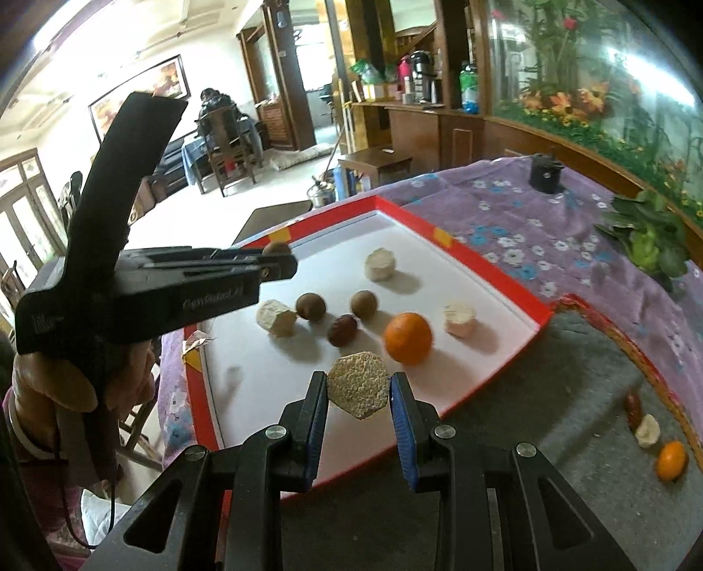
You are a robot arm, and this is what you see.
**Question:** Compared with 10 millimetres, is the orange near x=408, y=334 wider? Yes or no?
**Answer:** yes

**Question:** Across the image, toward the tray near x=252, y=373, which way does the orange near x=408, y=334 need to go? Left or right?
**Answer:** left

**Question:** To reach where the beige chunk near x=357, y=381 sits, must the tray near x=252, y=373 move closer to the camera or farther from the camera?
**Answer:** closer

